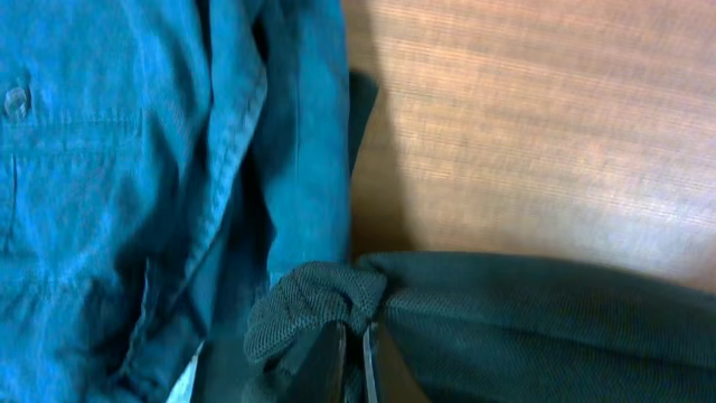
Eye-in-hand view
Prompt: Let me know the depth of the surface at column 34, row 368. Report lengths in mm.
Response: approx. 105 millimeters

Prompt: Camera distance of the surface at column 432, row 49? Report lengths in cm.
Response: approx. 23.4 centimeters

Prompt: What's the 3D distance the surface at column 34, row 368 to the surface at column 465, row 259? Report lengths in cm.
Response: approx. 18.8 centimeters

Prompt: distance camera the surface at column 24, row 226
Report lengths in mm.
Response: approx. 145 millimeters

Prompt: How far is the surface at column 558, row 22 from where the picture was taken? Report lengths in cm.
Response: approx. 23.4 centimeters

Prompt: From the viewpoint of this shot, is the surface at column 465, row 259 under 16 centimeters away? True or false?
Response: false

